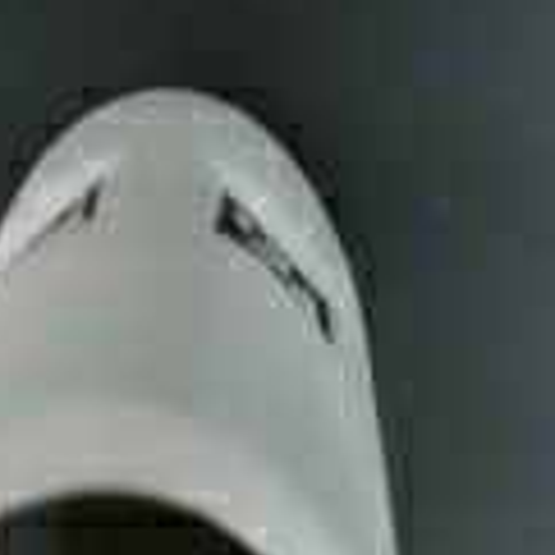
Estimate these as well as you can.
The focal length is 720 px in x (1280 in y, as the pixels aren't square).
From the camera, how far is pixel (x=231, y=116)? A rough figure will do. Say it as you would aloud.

One hundred sixty millimetres.

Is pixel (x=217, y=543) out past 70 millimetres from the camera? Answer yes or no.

Yes.

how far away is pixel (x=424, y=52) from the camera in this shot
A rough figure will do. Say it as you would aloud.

One hundred fifty-nine millimetres.

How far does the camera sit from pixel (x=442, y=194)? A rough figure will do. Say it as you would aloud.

One hundred sixty-one millimetres.

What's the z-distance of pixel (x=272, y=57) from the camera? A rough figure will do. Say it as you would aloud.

One hundred sixty-one millimetres.

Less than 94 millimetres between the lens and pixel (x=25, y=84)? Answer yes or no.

No.

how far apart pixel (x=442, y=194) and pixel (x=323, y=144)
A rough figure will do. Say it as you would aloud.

Twenty-eight millimetres.

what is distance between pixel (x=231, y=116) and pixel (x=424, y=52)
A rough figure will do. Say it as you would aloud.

Forty-three millimetres.

